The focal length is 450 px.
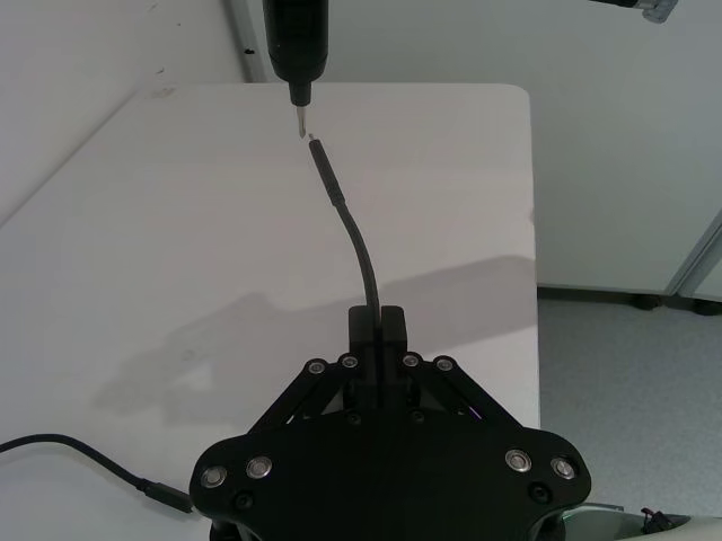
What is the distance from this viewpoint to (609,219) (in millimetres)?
1105

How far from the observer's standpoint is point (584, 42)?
2.593 feet

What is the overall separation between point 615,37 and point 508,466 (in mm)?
921

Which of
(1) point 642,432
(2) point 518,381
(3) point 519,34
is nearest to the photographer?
(2) point 518,381

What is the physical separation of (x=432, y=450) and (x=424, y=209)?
0.327 m

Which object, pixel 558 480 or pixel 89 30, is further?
pixel 89 30

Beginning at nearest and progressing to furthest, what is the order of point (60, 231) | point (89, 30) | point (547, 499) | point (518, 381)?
point (547, 499), point (518, 381), point (60, 231), point (89, 30)

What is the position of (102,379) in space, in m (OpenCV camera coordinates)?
(-0.176, 0.073, 0.301)

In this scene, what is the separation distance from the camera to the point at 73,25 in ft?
1.674

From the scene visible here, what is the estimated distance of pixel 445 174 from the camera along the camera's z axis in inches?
17.67

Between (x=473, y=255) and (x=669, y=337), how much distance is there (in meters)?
1.310

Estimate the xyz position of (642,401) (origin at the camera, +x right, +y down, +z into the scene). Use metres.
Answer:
(0.778, 0.357, 1.211)

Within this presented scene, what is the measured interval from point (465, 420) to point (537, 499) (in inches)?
0.95

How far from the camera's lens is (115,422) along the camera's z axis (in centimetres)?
27.9

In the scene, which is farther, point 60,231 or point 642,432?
point 642,432

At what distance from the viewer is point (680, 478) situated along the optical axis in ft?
3.537

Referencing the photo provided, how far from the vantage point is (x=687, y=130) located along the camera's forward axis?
89.8 cm

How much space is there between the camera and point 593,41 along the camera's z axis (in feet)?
2.583

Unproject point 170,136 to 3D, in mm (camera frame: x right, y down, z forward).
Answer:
(-226, -162, 529)

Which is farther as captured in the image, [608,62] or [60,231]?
[608,62]

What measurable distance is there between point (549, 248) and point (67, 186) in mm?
1116

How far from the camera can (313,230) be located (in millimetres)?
400

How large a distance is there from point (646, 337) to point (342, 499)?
154.0 cm
